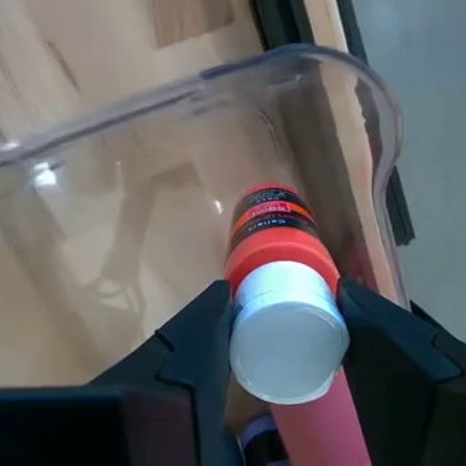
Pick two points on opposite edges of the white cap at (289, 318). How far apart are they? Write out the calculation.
Physical span ≈ 3.2 cm
Endpoints: (289, 262), (289, 403)
Apparent span = 403 - 262 = 141 px
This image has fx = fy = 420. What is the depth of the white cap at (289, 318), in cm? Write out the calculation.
Distance from the camera = focal length · physical span / apparent span = 420 · 3.2 / 141 = 9.5 cm
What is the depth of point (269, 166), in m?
0.225
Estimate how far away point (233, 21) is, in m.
0.200
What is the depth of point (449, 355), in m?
0.067
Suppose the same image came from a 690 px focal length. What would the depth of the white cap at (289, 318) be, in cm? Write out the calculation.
Distance from the camera = focal length · physical span / apparent span = 690 · 3.2 / 141 = 15.7 cm
